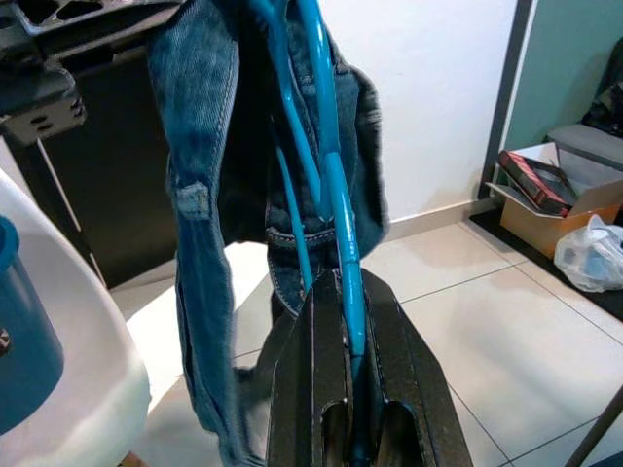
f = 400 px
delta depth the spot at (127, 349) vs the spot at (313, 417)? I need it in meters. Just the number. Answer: 0.665
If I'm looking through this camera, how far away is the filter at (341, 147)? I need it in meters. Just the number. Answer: Filter not found.
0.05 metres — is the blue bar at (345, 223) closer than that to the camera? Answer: Nope.
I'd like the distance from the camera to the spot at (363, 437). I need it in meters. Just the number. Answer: 0.071
